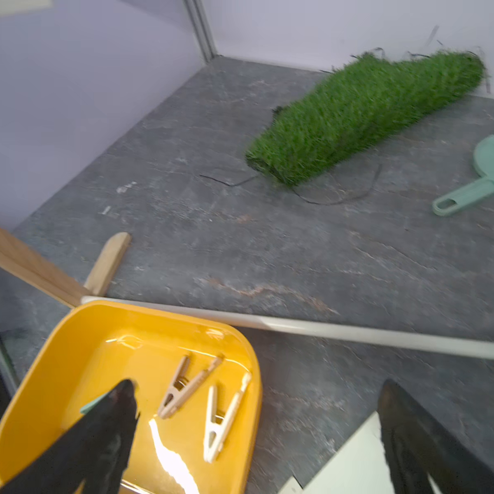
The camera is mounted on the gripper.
Laterally, the yellow tray at (156, 316) lies away from the gripper tips by 10.5 centimetres left.
